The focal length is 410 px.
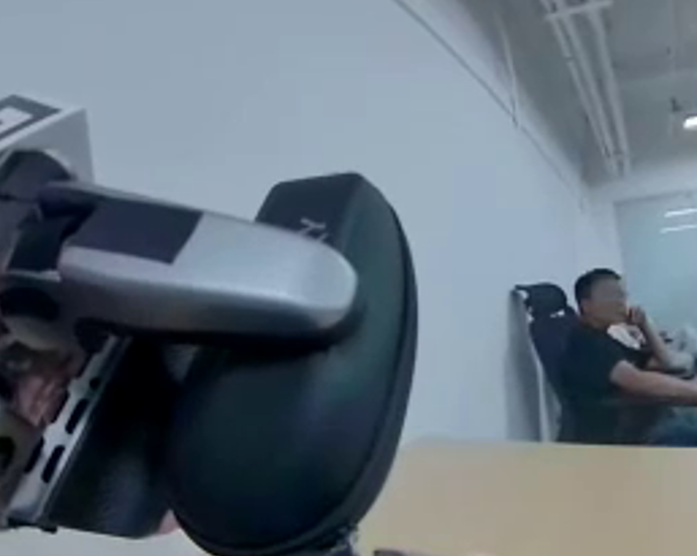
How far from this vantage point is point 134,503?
0.128m

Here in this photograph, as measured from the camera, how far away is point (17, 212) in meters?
0.112

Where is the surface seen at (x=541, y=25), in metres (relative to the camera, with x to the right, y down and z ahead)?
(1.352, -1.874, 2.635)

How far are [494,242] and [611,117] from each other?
2.692m

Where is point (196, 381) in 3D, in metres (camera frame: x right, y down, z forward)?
(-0.041, 0.027, 0.105)

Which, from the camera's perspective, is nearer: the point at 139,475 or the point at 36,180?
the point at 36,180

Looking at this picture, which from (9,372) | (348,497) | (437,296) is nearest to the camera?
(348,497)

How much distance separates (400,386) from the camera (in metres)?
0.106

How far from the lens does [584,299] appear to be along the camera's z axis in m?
1.494

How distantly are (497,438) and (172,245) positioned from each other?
5.163ft

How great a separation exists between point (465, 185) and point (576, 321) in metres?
0.700

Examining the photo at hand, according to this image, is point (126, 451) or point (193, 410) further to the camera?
point (126, 451)

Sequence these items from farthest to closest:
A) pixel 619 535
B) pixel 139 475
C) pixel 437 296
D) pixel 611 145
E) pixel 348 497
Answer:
pixel 611 145
pixel 437 296
pixel 619 535
pixel 139 475
pixel 348 497

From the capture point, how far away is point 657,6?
266.4 cm

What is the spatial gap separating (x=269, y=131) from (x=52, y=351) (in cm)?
73.3

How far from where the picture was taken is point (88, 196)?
4.23 inches

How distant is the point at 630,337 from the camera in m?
1.334

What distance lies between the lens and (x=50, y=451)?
12.0cm

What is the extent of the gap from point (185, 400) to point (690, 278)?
5.039 metres

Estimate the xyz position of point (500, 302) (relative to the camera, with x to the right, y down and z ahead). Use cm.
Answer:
(62.1, 9.0, 161.1)

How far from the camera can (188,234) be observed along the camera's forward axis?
10.0cm

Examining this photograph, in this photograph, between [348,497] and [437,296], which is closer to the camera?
[348,497]

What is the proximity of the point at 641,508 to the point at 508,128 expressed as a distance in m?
2.043
